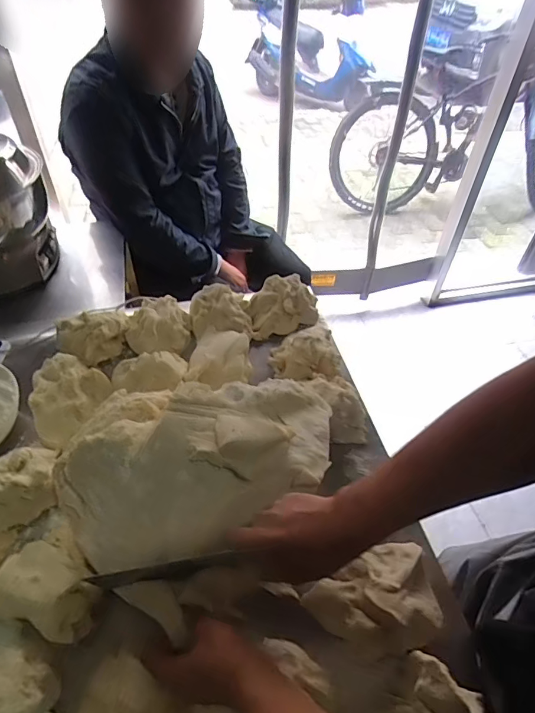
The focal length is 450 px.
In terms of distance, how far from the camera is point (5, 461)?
601mm

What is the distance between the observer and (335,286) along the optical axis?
2.04 m

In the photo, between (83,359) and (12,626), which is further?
(83,359)

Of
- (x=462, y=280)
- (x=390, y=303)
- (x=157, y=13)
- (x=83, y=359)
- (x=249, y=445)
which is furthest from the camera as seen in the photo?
(x=462, y=280)

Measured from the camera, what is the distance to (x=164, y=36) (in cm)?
105.7

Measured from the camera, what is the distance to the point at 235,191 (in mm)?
1309

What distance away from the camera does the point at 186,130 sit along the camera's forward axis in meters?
1.12

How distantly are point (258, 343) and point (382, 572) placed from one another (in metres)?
0.45

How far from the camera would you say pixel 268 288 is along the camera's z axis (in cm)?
89.5

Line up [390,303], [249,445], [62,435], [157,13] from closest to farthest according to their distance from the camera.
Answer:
[249,445], [62,435], [157,13], [390,303]

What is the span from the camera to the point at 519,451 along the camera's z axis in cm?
35.5

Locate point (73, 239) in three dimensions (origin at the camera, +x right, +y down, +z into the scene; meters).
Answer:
(-0.611, -0.367, 1.414)

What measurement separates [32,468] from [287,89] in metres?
1.31

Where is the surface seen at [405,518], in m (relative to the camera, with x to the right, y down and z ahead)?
(0.121, 0.141, 0.391)

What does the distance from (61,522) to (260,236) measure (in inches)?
39.91

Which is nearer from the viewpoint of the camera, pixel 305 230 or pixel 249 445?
pixel 249 445

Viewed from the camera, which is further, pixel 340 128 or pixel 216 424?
pixel 340 128

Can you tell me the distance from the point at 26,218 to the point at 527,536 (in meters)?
1.06

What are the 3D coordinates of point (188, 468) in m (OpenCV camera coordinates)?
(-0.086, 0.122, 0.491)

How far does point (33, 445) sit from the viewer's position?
69.7cm

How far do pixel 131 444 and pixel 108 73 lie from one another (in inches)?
33.21

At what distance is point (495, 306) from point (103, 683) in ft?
8.12

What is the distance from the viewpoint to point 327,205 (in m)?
2.77
